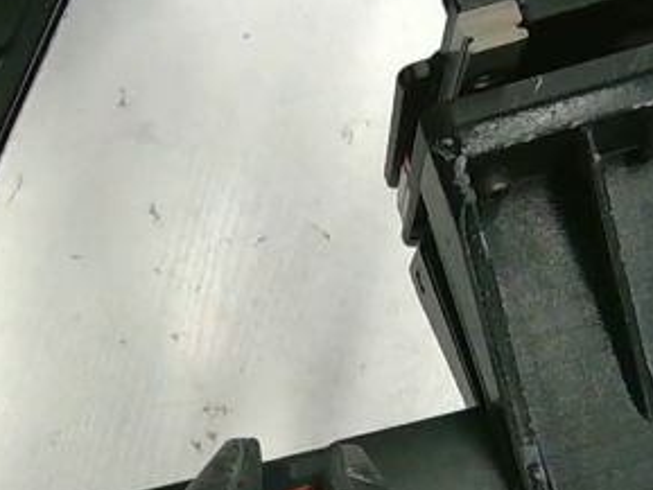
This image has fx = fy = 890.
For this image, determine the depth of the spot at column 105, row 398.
~0.351 meters
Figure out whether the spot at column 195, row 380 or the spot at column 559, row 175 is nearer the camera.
The spot at column 559, row 175
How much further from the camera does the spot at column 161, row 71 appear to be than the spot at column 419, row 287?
~0.214 meters
